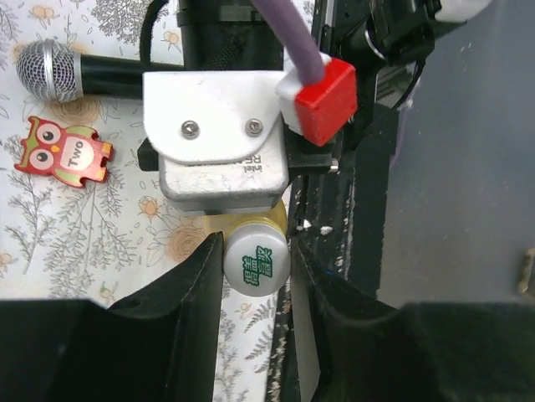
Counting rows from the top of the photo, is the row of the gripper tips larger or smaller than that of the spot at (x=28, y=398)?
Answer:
Smaller
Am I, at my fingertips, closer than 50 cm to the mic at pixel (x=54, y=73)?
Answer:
Yes
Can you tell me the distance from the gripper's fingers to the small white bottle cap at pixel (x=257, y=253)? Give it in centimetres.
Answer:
Roughly 1.4 cm
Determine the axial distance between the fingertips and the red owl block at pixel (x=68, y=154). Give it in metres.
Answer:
Roughly 0.133 m
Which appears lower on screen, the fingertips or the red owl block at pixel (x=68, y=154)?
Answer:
The fingertips
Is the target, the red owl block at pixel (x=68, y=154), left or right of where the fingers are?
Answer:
Left
